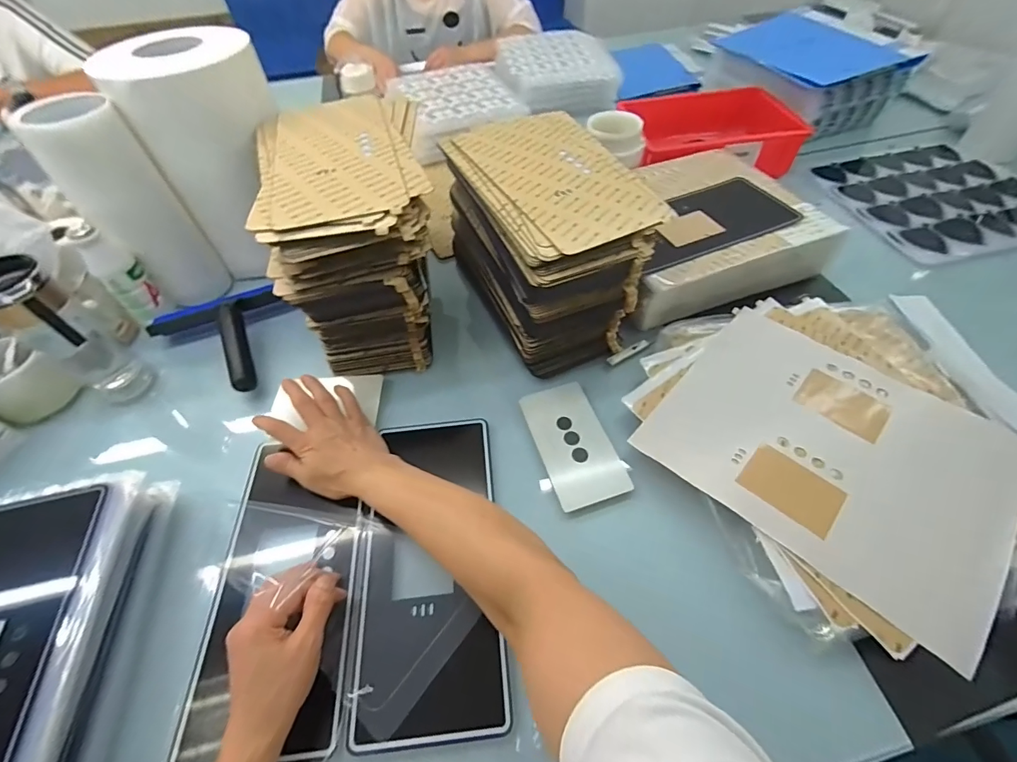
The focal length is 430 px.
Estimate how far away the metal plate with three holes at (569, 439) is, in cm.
47.9
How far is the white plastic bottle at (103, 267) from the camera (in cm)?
56.9
